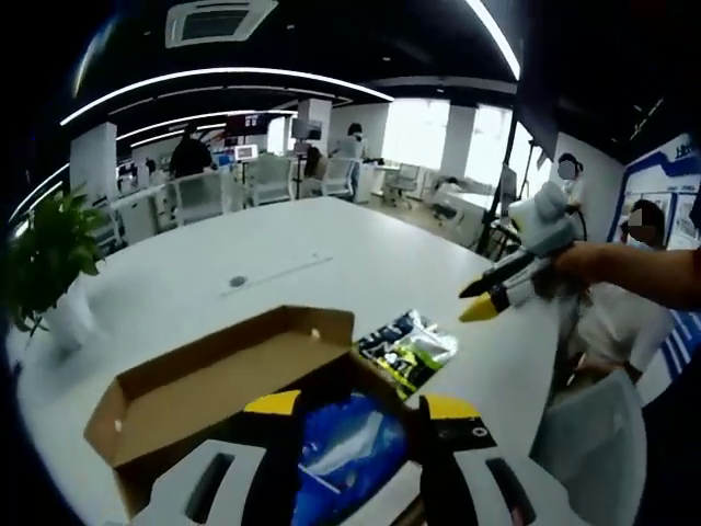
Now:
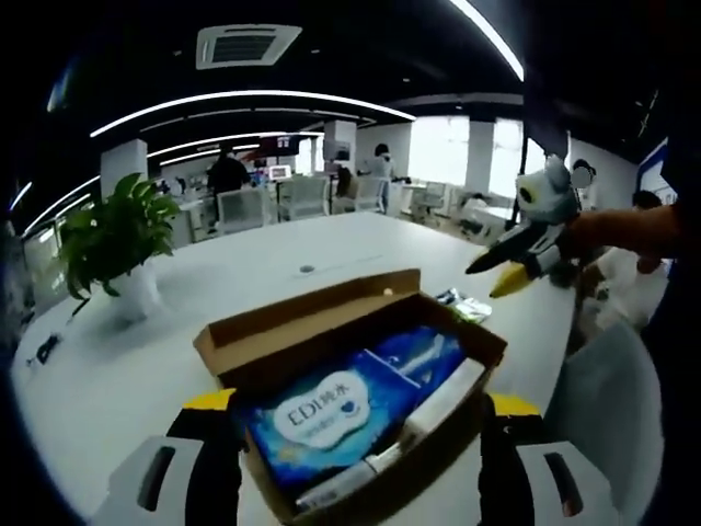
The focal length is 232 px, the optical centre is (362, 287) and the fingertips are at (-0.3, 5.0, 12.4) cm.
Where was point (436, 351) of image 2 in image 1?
[369, 438]
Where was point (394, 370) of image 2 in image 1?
[309, 466]
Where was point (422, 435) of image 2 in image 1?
out of view
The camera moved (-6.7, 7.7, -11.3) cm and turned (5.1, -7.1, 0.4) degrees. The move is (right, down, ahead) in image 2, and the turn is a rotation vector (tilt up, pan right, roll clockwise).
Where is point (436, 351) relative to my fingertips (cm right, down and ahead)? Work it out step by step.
Same point in image 1: (369, 438)
Lens distortion: too large to triangulate
Depth by eye ≈ 28.3 cm
Right of the camera ≈ 9.6 cm
Down from the camera ≈ 8.3 cm
Offset = (right, down, depth) − fingertips = (9.6, 8.3, 28.3) − (-0.3, 5.0, 12.4) = (9.9, 3.3, 15.9) cm
Would closing now pinch that exact spot? no
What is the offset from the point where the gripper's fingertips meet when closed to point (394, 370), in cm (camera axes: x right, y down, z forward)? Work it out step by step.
Same point in image 1: (309, 466)
Lens distortion: too large to triangulate
Depth by eye ≈ 25.9 cm
Right of the camera ≈ 3.8 cm
Down from the camera ≈ 9.9 cm
Offset = (right, down, depth) − fingertips = (3.8, 9.9, 25.9) − (-0.3, 5.0, 12.4) = (4.1, 4.9, 13.5) cm
Would closing now pinch that exact spot? no
